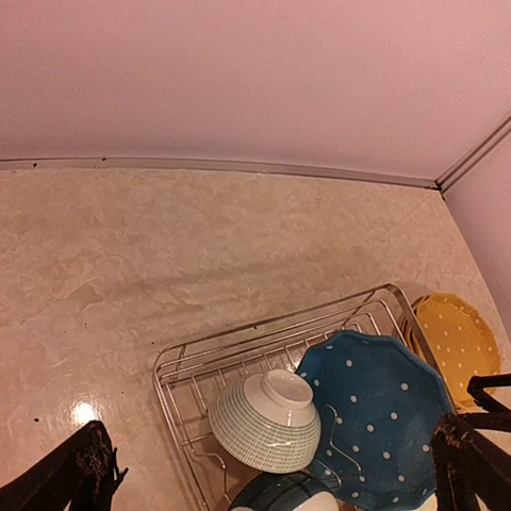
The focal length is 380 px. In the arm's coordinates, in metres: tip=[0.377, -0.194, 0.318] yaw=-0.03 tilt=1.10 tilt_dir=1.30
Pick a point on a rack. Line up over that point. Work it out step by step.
Rack: pixel (193, 369)
Going straight down, the gripper lands at: (144, 462)
Error right in the picture ≈ 0.045 m
Error up in the picture ≈ 0.108 m
Picture right, in the arm's axes = (cos(yaw), sin(yaw)) = (cos(-0.03), sin(-0.03)) = (1.000, -0.030)
Picture up, in the arm's axes = (-sin(yaw), cos(yaw)) = (0.030, 1.000)
Move = error right × picture right + error up × picture up = 0.045 × (1.000, -0.030) + 0.108 × (0.030, 1.000) = (0.048, 0.107) m
Target = tip + move = (0.377, -0.194) + (0.048, 0.107) = (0.425, -0.087) m
Distance to move = √(0.048² + 0.107²) = 0.117 m
Lined up before moving (within 0.02 m)? 0.117 ≥ 0.02, so no
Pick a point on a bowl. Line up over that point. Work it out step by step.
Bowl: pixel (263, 419)
Going straight down, the gripper lands at: (144, 462)
Error right in the picture ≈ 0.082 m
Error up in the picture ≈ 0.039 m
Picture right, in the arm's axes = (cos(yaw), sin(yaw)) = (cos(-0.03), sin(-0.03)) = (1.000, -0.030)
Picture up, in the arm's axes = (-sin(yaw), cos(yaw)) = (0.030, 1.000)
Move = error right × picture right + error up × picture up = 0.082 × (1.000, -0.030) + 0.039 × (0.030, 1.000) = (0.083, 0.037) m
Target = tip + move = (0.377, -0.194) + (0.083, 0.037) = (0.460, -0.157) m
Distance to move = √(0.083² + 0.037²) = 0.091 m
Lined up before moving (within 0.02 m)? 0.091 ≥ 0.02, so no
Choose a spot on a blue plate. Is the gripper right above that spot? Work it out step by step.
Blue plate: pixel (382, 401)
Going straight down, the gripper lands at: (144, 462)
Error right in the picture ≈ 0.186 m
Error up in the picture ≈ 0.052 m
Picture right, in the arm's axes = (cos(yaw), sin(yaw)) = (cos(-0.03), sin(-0.03)) = (1.000, -0.030)
Picture up, in the arm's axes = (-sin(yaw), cos(yaw)) = (0.030, 1.000)
Move = error right × picture right + error up × picture up = 0.186 × (1.000, -0.030) + 0.052 × (0.030, 1.000) = (0.188, 0.046) m
Target = tip + move = (0.377, -0.194) + (0.188, 0.046) = (0.565, -0.148) m
Distance to move = √(0.188² + 0.046²) = 0.194 m
Lined up (within 0.02 m)? 0.194 ≥ 0.02, so no
